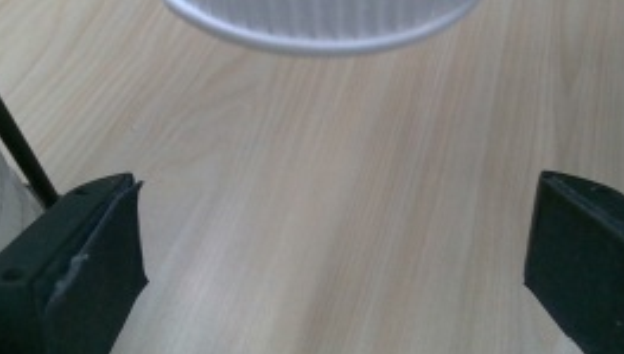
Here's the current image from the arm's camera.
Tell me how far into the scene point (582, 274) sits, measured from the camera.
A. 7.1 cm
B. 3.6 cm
A.

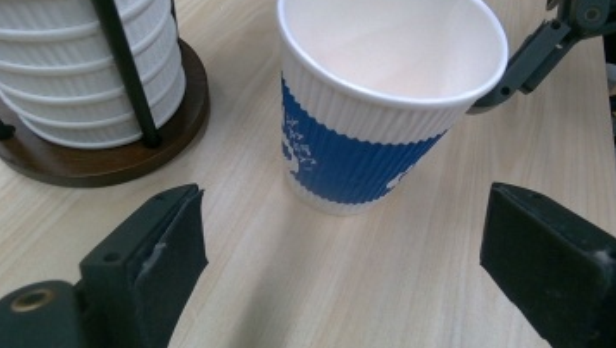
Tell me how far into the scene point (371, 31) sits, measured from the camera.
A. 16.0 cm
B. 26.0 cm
A.

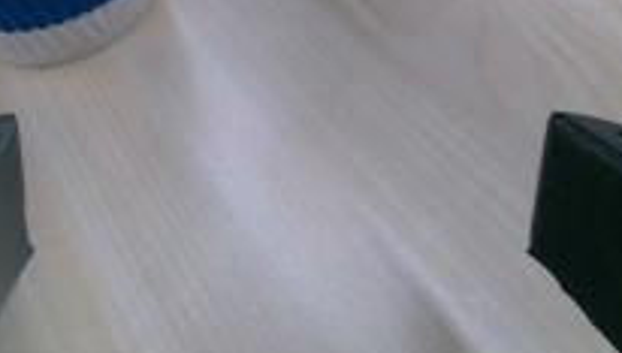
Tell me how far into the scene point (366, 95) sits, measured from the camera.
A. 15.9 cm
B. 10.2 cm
A.

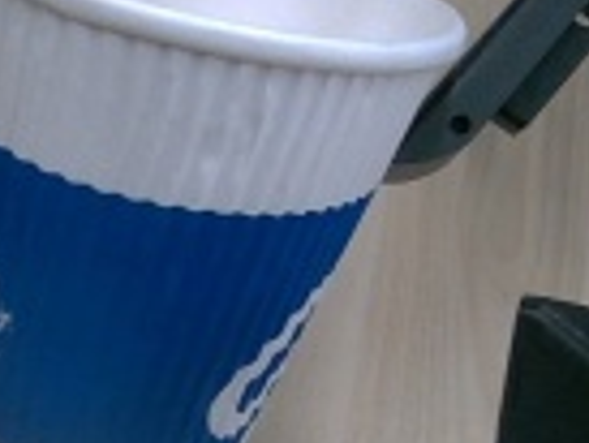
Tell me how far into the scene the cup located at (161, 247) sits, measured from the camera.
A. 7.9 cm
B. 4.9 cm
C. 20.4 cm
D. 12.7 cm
D.

